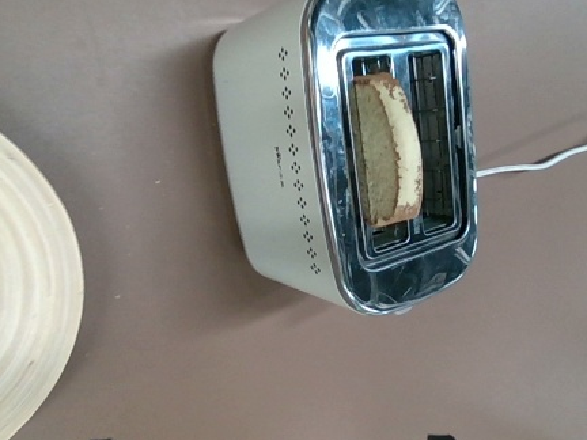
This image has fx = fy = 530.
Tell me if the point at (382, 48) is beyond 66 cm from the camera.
No.
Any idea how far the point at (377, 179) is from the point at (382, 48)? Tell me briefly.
Close to 9.3 cm.
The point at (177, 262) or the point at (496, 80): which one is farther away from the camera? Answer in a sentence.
It would be the point at (496, 80).
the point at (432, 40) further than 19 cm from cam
Yes.
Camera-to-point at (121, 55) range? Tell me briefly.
Maybe 45.6 cm.
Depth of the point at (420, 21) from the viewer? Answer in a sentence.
The depth is 39.0 cm.
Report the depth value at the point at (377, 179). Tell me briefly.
Depth: 36.7 cm.
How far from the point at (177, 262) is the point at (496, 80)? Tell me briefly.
Just about 48.9 cm.
